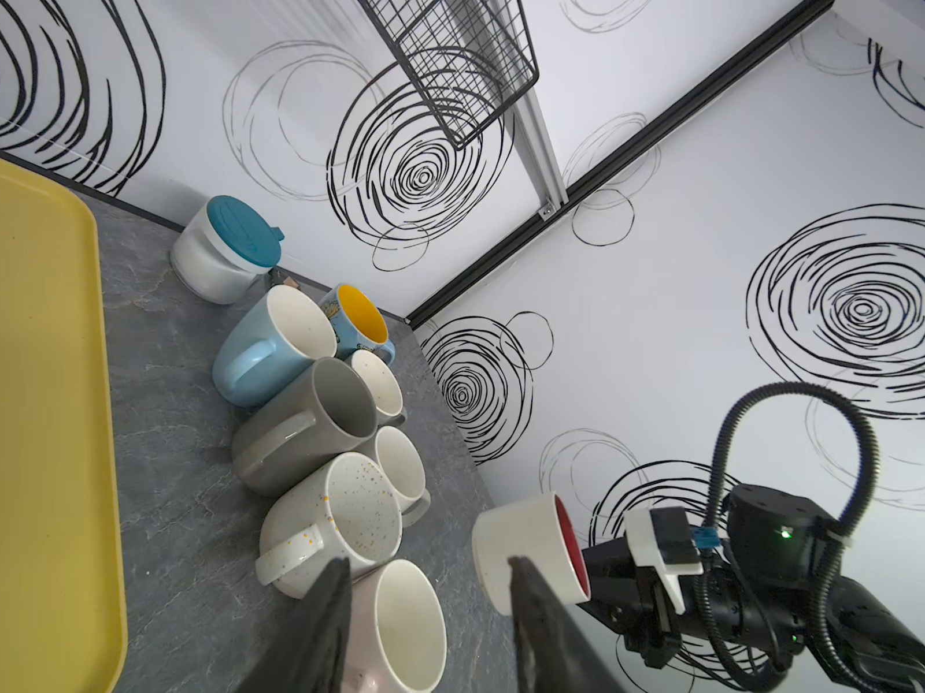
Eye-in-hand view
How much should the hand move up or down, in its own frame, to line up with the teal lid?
Offset is 15 millimeters up.
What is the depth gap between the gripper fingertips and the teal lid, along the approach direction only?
Something like 365 millimeters.
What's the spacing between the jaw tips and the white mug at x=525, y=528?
257 millimeters away.
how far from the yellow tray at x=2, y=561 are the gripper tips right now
The fingertips are 260 millimeters from the yellow tray.
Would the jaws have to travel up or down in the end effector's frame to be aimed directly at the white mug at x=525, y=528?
In the gripper's own frame, the vertical direction toward the white mug at x=525, y=528 is down.
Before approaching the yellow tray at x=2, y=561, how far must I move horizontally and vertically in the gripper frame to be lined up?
Move the gripper 228 millimeters left and 98 millimeters down.
